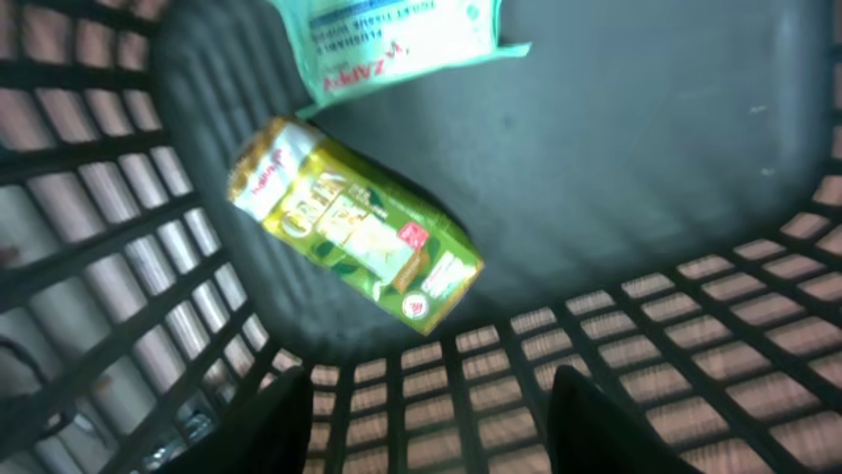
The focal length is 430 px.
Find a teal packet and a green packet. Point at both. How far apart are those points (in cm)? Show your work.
Teal packet: at (370, 44), depth ≈ 20.5 cm
Green packet: at (322, 199), depth ≈ 22.2 cm
Offset across the image ≈ 7.8 cm
Depth offset = 22.2 - 20.5 = 1.7 cm
Total distance = √(offset across the image² + depth offset²) = √(7.8² + 1.7²) = 8.0 cm
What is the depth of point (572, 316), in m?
0.26
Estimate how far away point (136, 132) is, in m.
0.20
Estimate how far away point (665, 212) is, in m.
0.27
